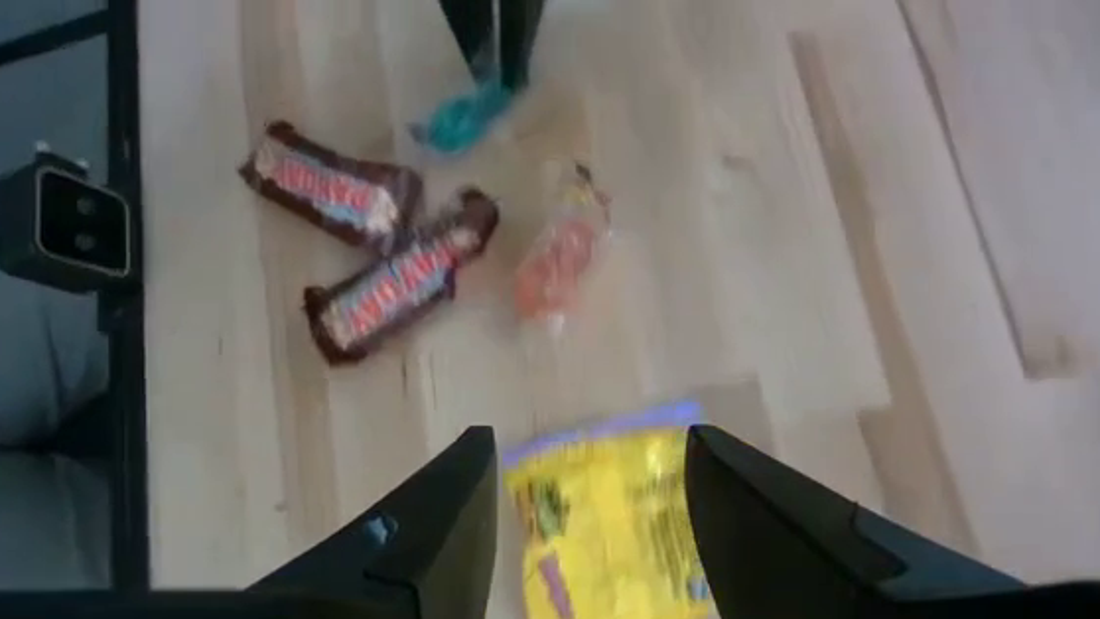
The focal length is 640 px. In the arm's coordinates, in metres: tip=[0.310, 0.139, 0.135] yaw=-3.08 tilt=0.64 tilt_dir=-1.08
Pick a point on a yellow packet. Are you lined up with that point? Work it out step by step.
Yellow packet: pixel (608, 523)
Where the gripper would land, going straight down: (686, 477)
Error right in the image ≈ -0.028 m
Error up in the image ≈ -0.016 m
Image right, in the arm's axes = (cos(yaw), sin(yaw)) = (cos(-3.08), sin(-3.08)) = (-0.998, -0.062)
Image up, in the arm's axes = (-sin(yaw), cos(yaw)) = (0.062, -0.998)
Move = error right × image right + error up × image up = -0.028 × (-0.998, -0.062) + (-0.016) × (0.062, -0.998) = (0.027, 0.018) m
New position = tip + move = (0.310, 0.139) + (0.027, 0.018) = (0.337, 0.157) m
Distance to move = √(0.027² + 0.018²) = 0.032 m
Lined up (within 0.02 m)? 0.032 ≥ 0.02, so no
